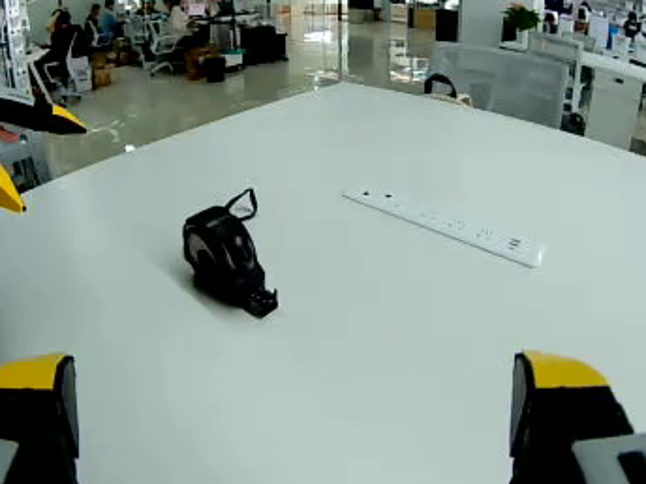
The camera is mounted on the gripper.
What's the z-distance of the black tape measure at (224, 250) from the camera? It's 369 millimeters away.
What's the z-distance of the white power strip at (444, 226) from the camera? It's 518 millimeters away.
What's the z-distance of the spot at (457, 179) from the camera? It's 630 millimeters away.
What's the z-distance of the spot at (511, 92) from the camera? It's 982 millimeters away.
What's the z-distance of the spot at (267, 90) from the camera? It's 3755 millimeters away.
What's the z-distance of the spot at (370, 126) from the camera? It's 837 millimeters away.
